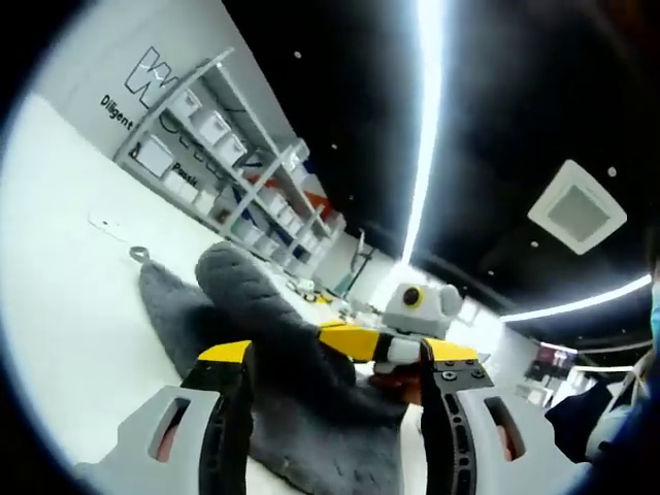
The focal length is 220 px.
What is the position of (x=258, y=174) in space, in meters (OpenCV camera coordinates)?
(-1.146, -1.088, 3.073)

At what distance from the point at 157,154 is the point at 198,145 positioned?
0.717 metres

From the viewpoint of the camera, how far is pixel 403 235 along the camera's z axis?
5.120 meters

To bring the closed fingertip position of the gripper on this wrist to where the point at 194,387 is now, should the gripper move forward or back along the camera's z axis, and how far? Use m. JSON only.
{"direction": "back", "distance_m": 0.064}

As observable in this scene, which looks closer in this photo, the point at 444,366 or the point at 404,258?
the point at 444,366

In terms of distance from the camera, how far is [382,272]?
640.5 centimetres

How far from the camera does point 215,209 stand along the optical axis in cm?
274.5

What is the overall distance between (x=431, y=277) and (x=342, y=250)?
2845 millimetres

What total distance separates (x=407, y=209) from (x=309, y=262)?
2.675m

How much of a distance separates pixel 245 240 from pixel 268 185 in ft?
3.568

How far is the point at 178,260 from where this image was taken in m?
0.336

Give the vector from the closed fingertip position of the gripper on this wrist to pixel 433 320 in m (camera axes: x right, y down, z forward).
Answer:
(0.116, 0.033, 0.097)

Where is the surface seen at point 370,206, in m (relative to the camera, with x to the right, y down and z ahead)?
(0.810, -0.871, 4.724)

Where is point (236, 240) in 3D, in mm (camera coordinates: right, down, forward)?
(-1297, -76, 2733)

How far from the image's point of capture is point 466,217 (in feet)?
10.177

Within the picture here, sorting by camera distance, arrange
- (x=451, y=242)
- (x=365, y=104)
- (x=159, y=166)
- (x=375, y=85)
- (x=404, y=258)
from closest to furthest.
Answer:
(x=159, y=166)
(x=375, y=85)
(x=365, y=104)
(x=451, y=242)
(x=404, y=258)

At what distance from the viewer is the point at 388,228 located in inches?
206.71

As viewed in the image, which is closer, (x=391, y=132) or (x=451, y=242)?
(x=391, y=132)

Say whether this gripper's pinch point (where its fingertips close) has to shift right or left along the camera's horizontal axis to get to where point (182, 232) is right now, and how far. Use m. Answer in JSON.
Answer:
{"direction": "left", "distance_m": 0.438}

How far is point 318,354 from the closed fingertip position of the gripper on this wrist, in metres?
0.045

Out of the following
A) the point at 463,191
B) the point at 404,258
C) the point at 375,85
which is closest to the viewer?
the point at 375,85

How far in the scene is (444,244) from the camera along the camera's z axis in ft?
14.175

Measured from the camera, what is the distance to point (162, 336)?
0.126 meters

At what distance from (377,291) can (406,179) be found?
3783 millimetres

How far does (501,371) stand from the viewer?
414.3 centimetres

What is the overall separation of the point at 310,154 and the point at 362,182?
1.146m

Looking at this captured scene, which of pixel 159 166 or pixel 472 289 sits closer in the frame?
pixel 159 166
